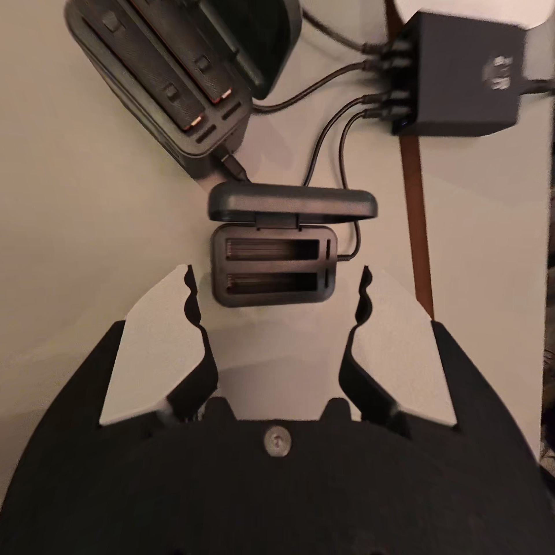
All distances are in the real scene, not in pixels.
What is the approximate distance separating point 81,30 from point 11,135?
3.27 inches

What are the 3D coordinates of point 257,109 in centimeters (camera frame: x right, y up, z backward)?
(-1.4, 11.7, -16.2)

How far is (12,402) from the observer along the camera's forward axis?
0.159 m

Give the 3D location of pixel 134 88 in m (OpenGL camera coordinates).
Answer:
(-0.065, 0.086, -0.106)

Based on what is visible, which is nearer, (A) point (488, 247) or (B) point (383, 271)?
(B) point (383, 271)

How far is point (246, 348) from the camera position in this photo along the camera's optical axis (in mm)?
194

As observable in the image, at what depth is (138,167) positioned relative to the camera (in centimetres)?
15.3

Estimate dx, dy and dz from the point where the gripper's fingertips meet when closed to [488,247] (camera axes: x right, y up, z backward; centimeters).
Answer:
(21.7, 2.2, -9.5)

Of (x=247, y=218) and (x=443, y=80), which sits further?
(x=443, y=80)

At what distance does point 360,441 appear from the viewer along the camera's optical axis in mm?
49

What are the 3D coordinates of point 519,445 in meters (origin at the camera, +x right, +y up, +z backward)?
(0.054, -0.038, -0.052)

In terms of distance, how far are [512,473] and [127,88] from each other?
0.591 feet

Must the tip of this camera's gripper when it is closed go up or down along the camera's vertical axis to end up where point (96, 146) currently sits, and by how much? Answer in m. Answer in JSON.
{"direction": "up", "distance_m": 0.073}

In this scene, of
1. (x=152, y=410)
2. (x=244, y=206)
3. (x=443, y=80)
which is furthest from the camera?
(x=443, y=80)

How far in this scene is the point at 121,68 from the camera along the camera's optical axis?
0.339 ft

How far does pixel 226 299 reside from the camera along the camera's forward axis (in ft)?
0.436

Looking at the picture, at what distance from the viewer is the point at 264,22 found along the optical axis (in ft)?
0.299

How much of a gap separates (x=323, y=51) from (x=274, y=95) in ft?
0.161

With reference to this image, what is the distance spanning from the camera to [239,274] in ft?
0.449

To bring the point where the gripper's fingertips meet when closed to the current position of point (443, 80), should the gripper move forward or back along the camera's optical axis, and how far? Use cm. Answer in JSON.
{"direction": "forward", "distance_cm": 2.3}

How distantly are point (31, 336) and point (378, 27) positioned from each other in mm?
330

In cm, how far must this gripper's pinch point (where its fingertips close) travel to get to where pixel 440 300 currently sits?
19.1

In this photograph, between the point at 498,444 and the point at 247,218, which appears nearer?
the point at 498,444

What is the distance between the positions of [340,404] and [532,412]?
432 millimetres

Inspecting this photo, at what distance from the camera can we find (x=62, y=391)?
2.47 inches

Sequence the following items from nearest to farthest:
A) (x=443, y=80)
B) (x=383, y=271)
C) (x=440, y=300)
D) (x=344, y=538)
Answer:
(x=344, y=538) → (x=383, y=271) → (x=443, y=80) → (x=440, y=300)

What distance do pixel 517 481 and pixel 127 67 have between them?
185 millimetres
